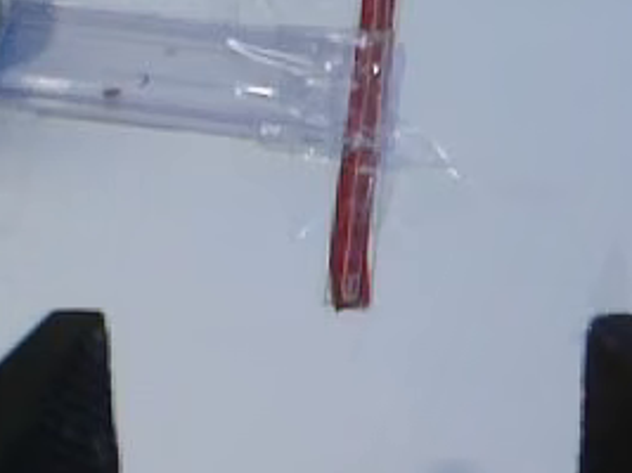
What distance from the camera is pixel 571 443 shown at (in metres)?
0.097

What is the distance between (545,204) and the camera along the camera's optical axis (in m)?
0.324

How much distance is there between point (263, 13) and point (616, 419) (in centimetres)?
26.7

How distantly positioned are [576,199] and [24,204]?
0.152m

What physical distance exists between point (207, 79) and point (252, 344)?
8.2 centimetres

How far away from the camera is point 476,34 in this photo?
1.145 ft

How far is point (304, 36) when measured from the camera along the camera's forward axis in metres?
0.346

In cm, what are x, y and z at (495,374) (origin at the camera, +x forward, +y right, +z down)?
(30.2, 4.6, 3.5)

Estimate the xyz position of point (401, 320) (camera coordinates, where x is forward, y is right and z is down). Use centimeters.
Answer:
(30.7, 2.2, 2.2)

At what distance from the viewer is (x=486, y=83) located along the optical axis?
1.118 ft

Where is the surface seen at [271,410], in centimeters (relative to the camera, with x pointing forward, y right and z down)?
(29.6, -1.1, 4.3)

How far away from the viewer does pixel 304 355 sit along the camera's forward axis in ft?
0.992

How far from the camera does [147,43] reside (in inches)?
13.46

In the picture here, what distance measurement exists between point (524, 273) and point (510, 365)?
26mm

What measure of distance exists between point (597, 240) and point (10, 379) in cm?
24.0

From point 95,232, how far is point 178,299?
0.098 feet

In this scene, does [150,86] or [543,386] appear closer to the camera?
[543,386]

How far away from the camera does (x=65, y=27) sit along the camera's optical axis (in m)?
0.343

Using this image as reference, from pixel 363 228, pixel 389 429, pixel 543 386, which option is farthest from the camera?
pixel 363 228

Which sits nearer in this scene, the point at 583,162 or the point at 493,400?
the point at 493,400

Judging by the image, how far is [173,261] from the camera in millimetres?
312

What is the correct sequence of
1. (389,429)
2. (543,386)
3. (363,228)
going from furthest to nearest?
(363,228) → (389,429) → (543,386)

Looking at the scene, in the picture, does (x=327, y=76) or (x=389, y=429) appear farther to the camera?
(x=327, y=76)
